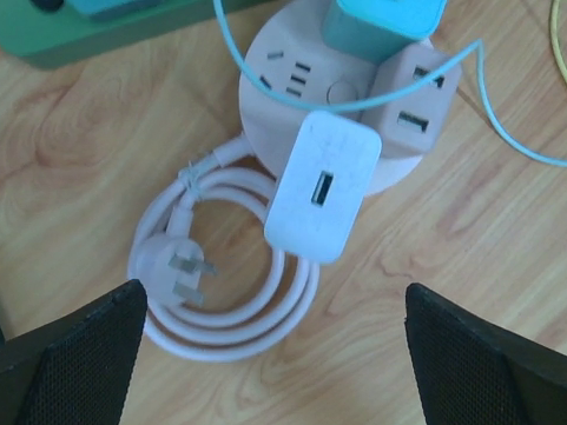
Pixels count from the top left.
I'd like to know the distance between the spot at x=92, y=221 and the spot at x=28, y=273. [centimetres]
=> 4.7
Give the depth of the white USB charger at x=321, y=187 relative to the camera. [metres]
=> 0.175
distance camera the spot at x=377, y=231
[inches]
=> 10.3
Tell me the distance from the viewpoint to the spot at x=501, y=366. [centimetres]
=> 8.7
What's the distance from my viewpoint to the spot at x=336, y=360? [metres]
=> 0.266
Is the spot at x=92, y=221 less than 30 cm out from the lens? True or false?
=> true
